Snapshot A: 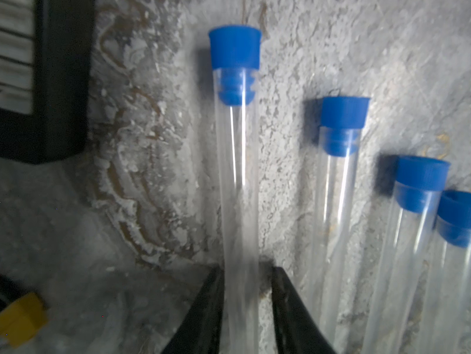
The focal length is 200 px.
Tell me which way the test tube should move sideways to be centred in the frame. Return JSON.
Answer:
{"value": "left"}
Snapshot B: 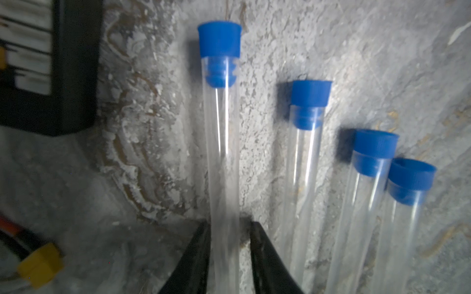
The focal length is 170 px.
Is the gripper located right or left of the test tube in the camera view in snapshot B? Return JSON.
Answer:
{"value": "left"}
